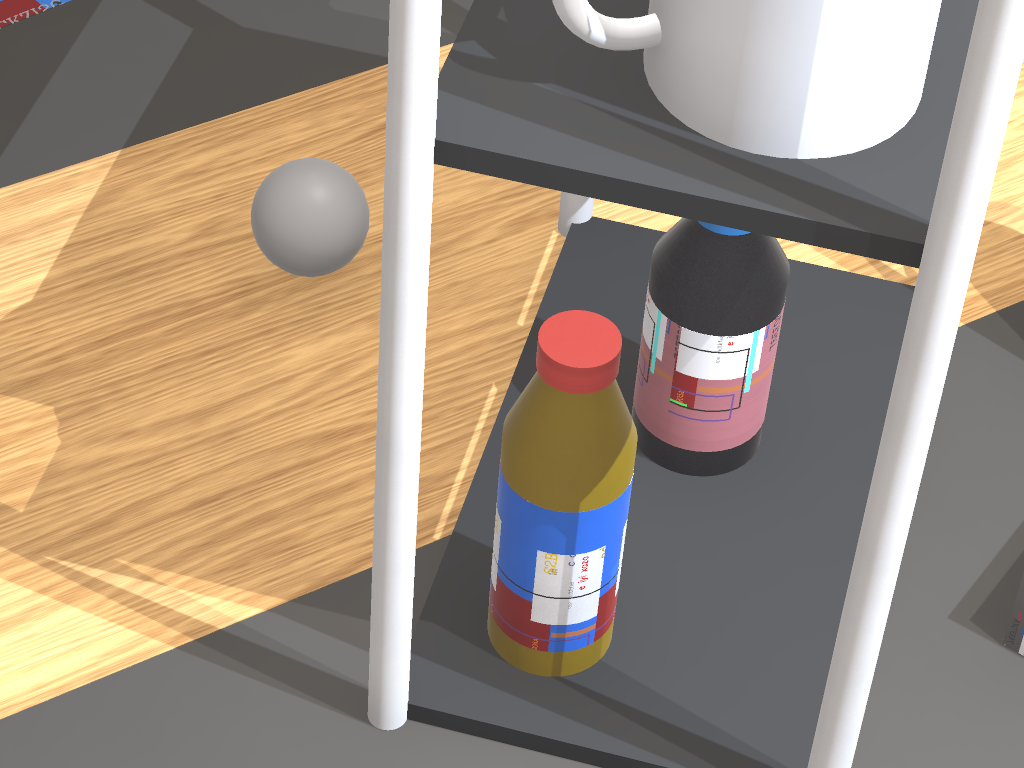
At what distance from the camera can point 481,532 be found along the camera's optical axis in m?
1.077

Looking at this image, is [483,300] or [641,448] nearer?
[641,448]

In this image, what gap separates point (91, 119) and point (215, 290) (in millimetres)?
138

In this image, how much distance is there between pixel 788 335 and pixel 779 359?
0.055 feet

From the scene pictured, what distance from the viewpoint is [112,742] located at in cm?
100.2

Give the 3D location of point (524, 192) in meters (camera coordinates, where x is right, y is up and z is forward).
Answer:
(0.006, 0.091, 1.248)

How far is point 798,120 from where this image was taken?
0.808m

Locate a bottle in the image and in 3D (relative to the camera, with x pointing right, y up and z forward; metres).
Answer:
(708,346), at (0.079, 0.015, 1.054)

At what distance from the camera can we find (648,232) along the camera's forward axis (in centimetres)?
121.7

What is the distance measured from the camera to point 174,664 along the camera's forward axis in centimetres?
103.1

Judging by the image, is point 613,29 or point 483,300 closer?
point 613,29

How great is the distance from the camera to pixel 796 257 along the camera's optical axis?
4.022 ft

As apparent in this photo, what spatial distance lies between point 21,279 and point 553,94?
0.423m

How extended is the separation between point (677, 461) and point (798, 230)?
0.312m

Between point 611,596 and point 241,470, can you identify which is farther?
point 241,470

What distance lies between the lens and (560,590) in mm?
988

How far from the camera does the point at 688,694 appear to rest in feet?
3.353

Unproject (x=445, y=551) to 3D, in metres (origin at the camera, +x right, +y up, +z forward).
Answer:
(-0.027, -0.068, 1.068)
